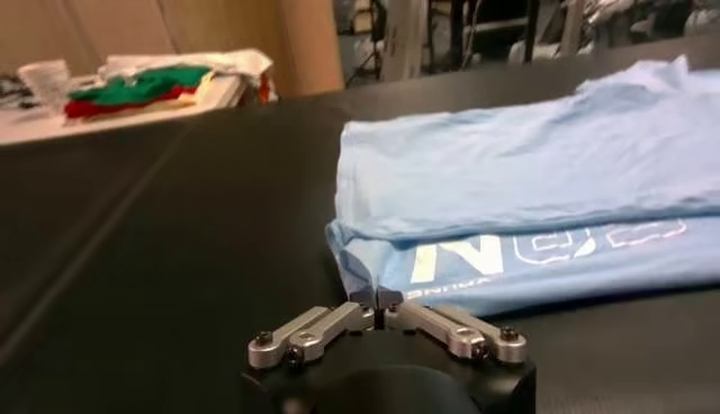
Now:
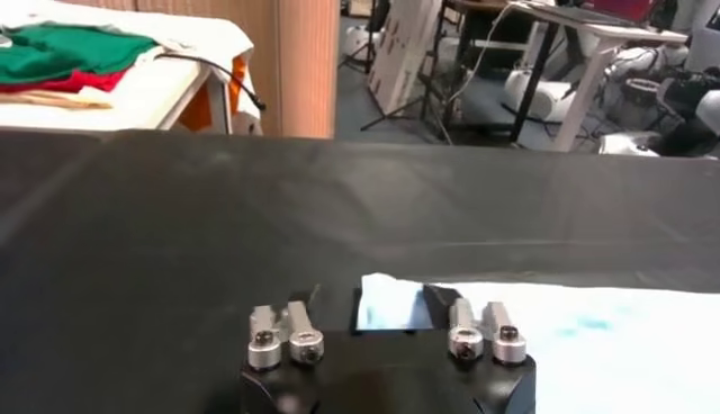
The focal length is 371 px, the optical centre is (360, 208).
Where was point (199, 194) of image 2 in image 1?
[256, 124]
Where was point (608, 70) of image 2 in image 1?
[590, 19]
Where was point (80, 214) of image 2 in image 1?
[200, 141]
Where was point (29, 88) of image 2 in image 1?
[152, 102]
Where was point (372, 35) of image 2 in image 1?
[377, 43]
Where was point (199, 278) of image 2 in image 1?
[264, 148]
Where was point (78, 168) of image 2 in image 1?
[191, 128]
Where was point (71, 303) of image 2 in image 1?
[210, 163]
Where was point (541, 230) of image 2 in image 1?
[450, 103]
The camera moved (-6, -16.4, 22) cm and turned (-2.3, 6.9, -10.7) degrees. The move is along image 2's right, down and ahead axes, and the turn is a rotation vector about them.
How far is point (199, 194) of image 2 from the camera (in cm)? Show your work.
In image 1: (256, 124)
Lens distortion: small
Corrected for the turn = (256, 124) rotated by (2.3, -6.9, 10.7) degrees = (225, 81)
Disparity in y = 81 - 194 = -113 px
Pixels from centre = 81 - 208 = -127 px
Depth = (focal length * move down - pixels from centre * move ahead) / disparity = (371 * (-16.4) - (-127) * 22) / (-113) = (-6084.4 - (-2794)) / (-113) = -3290.4 / (-113) = 29.1 cm
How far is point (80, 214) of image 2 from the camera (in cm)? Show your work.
In image 1: (200, 141)
Lens distortion: small
Corrected for the turn = (200, 141) rotated by (2.3, -6.9, 10.7) degrees = (160, 86)
Disparity in y = 86 - 214 = -128 px
Pixels from centre = 86 - 208 = -122 px
Depth = (focal length * move down - pixels from centre * move ahead) / disparity = (371 * (-16.4) - (-122) * 22) / (-128) = (-6084.4 - (-2684)) / (-128) = -3400.4 / (-128) = 26.6 cm
